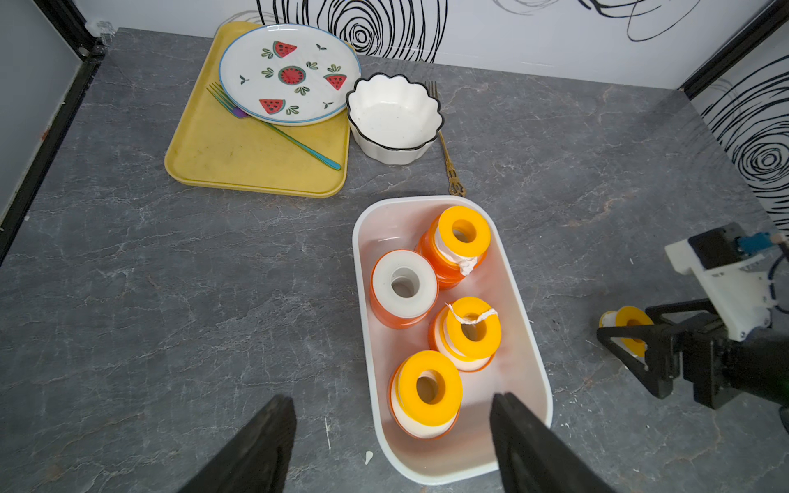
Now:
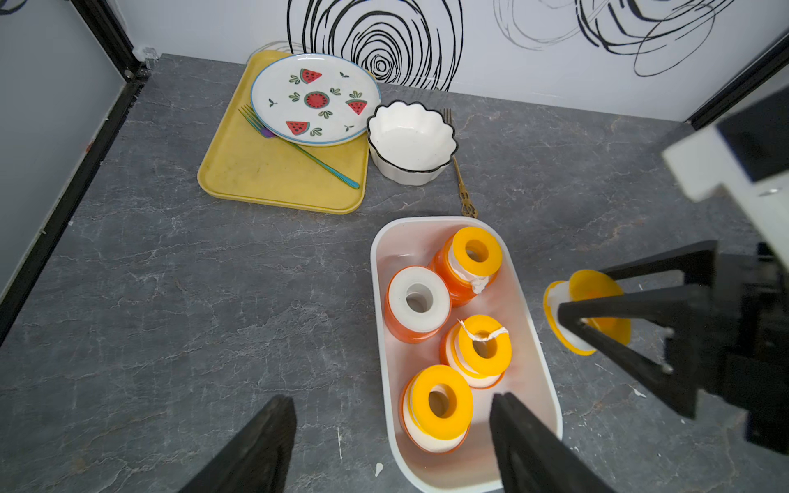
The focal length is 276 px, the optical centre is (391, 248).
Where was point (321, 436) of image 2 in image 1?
[309, 428]
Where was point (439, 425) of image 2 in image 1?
[427, 412]
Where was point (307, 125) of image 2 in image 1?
[282, 102]
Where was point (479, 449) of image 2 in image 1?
[469, 432]
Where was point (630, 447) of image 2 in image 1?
[620, 420]
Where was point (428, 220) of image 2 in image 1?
[412, 201]
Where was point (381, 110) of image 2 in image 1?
[361, 84]
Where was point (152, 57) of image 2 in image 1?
[108, 32]
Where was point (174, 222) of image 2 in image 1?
[141, 213]
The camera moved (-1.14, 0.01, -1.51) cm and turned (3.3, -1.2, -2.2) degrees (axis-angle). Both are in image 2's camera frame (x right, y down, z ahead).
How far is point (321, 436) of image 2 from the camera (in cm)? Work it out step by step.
Match in image 1: (309, 428)
Lens distortion: small, but non-square pixels can throw off triangulation
Depth: about 27.5 cm
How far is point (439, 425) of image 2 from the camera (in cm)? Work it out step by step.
Match in image 1: (427, 412)
Lens distortion: small, but non-square pixels can throw off triangulation
Depth: about 24.8 cm
